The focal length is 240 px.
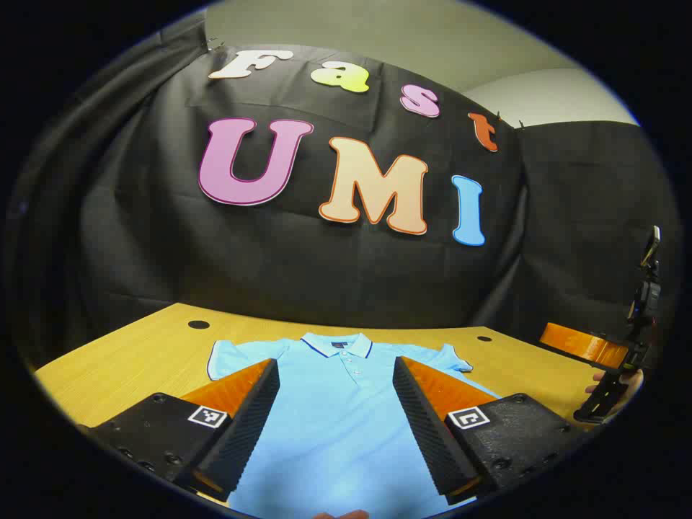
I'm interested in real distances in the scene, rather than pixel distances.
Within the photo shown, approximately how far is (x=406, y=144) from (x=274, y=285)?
65.1 cm

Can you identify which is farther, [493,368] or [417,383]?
[493,368]

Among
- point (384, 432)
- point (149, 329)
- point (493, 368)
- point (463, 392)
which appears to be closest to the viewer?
point (463, 392)

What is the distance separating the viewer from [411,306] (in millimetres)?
703

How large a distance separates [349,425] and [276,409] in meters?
0.105

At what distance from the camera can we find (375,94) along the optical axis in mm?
614

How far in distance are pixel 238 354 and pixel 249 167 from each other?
53.9 cm

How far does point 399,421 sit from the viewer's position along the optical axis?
0.758 feet

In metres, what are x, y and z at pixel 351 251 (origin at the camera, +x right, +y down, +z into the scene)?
(0.015, -0.026, 0.642)

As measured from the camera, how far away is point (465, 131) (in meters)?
0.702

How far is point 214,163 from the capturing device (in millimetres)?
531

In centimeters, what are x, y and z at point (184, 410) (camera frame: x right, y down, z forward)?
(-6.4, 6.8, 5.4)

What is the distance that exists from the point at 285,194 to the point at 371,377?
54.5 centimetres

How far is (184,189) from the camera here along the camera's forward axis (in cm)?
51.6

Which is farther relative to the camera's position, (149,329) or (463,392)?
(149,329)

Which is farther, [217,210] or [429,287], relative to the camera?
[429,287]

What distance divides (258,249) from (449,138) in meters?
0.795

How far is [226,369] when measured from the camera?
30.6 cm

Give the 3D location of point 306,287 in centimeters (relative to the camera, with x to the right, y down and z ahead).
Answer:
(-10.9, 8.9, 62.7)

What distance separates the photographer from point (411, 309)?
2.313 feet

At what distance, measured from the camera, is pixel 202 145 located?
20.09 inches

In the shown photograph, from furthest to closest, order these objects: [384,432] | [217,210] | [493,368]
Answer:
1. [217,210]
2. [493,368]
3. [384,432]

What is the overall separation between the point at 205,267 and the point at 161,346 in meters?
0.308
